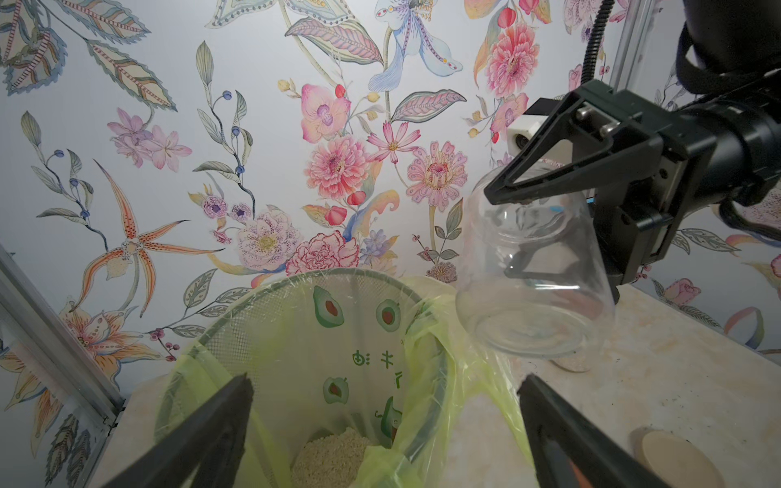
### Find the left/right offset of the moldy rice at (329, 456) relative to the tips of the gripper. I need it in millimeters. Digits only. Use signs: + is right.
-78

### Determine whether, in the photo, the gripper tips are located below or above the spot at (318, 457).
above

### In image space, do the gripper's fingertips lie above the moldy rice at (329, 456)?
yes

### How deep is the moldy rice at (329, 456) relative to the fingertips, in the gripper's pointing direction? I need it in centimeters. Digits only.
14.6

